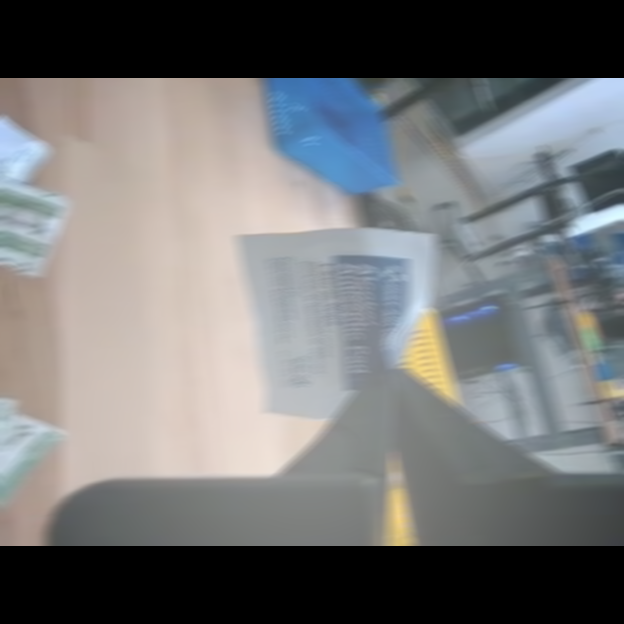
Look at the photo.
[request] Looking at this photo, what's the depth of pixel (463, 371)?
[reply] approx. 2609 mm
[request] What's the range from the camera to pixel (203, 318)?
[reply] approx. 274 mm
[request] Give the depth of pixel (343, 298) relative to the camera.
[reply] approx. 108 mm
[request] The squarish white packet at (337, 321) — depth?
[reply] approx. 110 mm
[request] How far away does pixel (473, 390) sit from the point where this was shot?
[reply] approx. 2878 mm
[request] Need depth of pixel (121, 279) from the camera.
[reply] approx. 238 mm
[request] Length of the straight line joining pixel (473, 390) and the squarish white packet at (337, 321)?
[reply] approx. 3046 mm
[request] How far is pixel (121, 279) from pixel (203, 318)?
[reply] approx. 54 mm
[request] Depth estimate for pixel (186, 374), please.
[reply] approx. 253 mm
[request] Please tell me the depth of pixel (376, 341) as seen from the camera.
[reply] approx. 107 mm
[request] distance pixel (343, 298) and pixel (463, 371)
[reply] approx. 2707 mm
